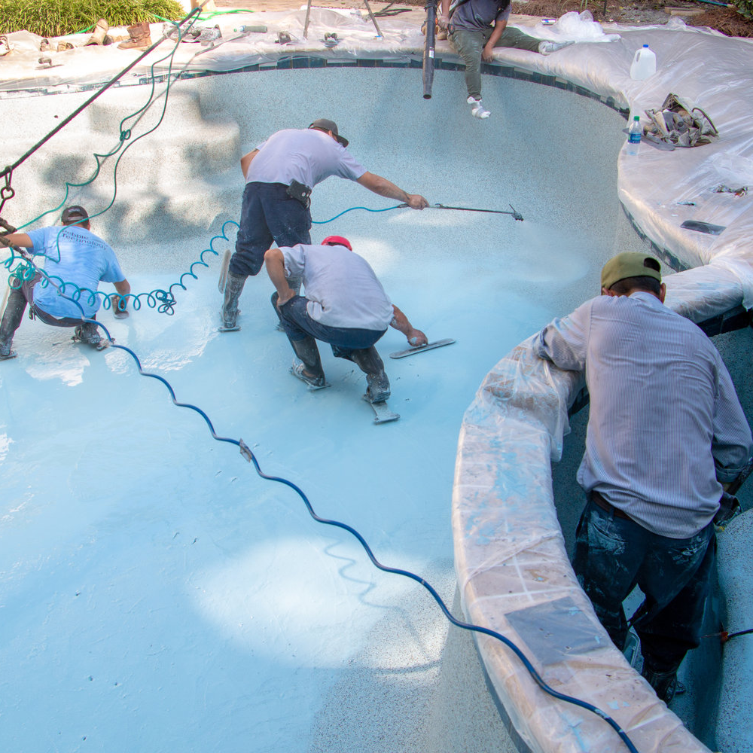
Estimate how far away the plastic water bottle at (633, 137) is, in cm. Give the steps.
Edges: (636, 115), (632, 155)
True span: about 24.1 cm
Span in the image = sqrt((636 - 632)^2 + (155 - 115)^2) = 40 px
Focal length: about 690 px
Distance from the camera = focal length * true span / span in the image = 690 * 24.1 / 40 = 415.7 cm
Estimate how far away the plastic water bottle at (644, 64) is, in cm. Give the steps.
Edges: (644, 44), (644, 80)
True span: about 26.5 cm
Span in the image = 80 - 44 = 36 px
Distance from the camera = focal length * true span / span in the image = 690 * 26.5 / 36 = 507.9 cm
